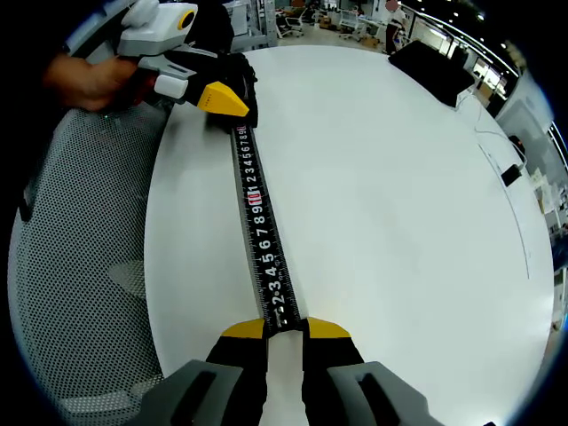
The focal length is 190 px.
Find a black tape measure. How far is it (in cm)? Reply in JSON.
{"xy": [267, 262], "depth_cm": 12.2}
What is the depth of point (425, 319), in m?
0.119
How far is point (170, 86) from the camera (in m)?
0.113
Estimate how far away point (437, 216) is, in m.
0.153
